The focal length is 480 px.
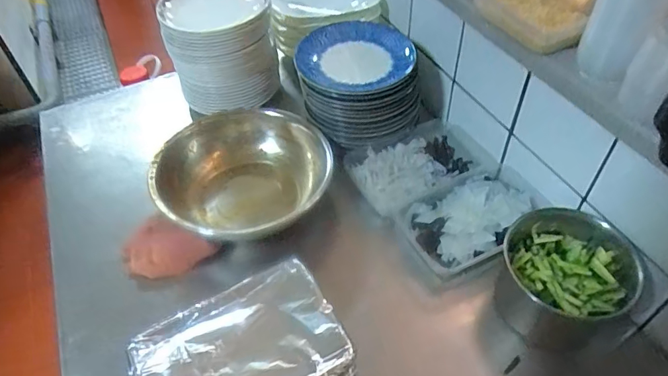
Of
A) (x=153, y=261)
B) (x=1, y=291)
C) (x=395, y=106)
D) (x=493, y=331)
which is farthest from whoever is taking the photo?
(x=1, y=291)

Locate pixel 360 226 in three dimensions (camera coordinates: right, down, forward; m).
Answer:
(0.040, 0.058, 0.726)

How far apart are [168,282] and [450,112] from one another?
56.8cm

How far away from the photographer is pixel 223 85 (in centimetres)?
91.0

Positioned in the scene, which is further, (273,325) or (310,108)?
(310,108)

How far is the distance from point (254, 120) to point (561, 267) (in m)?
0.54

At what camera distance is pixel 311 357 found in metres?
0.57

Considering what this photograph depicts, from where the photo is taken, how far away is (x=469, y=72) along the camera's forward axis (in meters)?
0.83

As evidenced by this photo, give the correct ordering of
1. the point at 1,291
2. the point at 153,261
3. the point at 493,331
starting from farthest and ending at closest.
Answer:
the point at 1,291
the point at 153,261
the point at 493,331

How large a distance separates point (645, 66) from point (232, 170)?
612 mm

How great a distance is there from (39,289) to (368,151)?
1.50 m

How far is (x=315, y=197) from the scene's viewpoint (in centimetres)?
70.4

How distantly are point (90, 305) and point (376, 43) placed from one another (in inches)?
24.86

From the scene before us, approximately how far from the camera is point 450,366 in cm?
62.8

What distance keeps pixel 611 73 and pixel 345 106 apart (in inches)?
15.23

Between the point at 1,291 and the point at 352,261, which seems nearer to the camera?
the point at 352,261

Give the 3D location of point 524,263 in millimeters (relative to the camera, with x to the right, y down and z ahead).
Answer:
(245, 97, 612)

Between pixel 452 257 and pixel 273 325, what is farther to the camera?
pixel 452 257

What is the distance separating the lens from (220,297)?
24.54 inches

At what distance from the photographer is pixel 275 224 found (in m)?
0.68

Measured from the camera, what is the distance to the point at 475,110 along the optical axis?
2.886 ft

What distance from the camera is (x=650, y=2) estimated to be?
1.591 feet

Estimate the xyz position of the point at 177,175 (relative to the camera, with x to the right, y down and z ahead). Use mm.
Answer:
(-264, -21, 805)
